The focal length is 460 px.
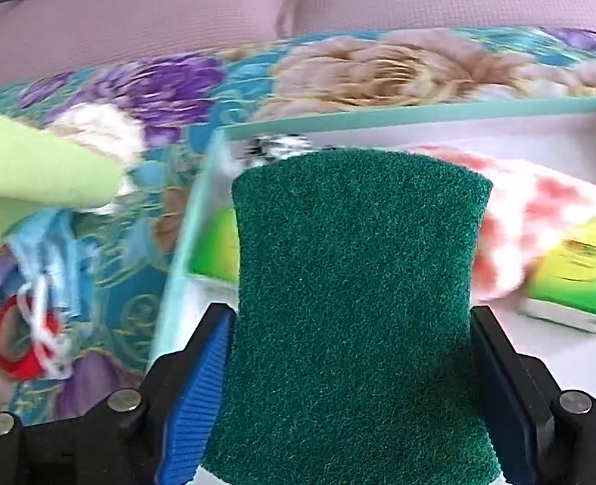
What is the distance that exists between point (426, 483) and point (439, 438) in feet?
0.037

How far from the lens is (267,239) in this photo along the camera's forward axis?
0.396ft

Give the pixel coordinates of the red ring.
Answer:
(12, 347)

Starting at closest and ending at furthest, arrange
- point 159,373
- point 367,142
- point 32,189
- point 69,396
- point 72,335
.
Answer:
point 159,373, point 32,189, point 69,396, point 72,335, point 367,142

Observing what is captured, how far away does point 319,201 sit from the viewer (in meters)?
0.122

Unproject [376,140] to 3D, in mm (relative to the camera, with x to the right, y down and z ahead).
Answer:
(52, -68, 296)

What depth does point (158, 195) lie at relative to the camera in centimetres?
32.2

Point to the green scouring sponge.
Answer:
[358, 322]

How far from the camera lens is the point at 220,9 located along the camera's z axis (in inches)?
20.98

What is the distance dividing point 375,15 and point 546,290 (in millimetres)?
391

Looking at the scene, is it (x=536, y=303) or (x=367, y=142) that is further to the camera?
(x=367, y=142)

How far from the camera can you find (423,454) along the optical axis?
95mm

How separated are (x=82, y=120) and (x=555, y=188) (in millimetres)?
335

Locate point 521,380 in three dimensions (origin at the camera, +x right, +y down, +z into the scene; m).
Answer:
(0.044, 0.029, 0.080)

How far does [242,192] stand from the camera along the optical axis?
12.8 cm

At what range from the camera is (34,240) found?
0.236 m

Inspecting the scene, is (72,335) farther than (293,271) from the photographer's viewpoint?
Yes

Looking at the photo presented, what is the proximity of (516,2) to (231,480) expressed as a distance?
53.4 cm

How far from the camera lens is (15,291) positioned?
290 mm
